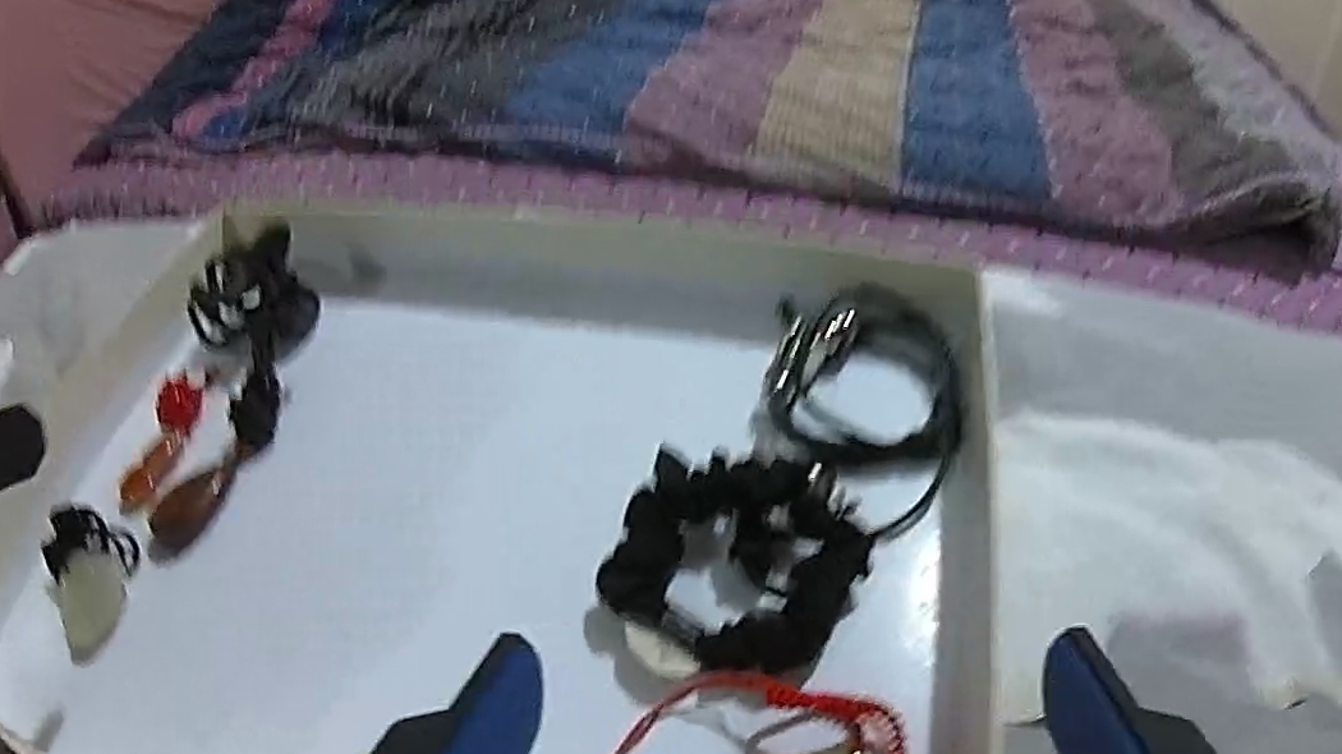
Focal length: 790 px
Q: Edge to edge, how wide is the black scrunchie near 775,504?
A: 6.4 cm
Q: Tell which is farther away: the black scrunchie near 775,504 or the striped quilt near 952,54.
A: The striped quilt
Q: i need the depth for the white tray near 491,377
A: 26.5 cm
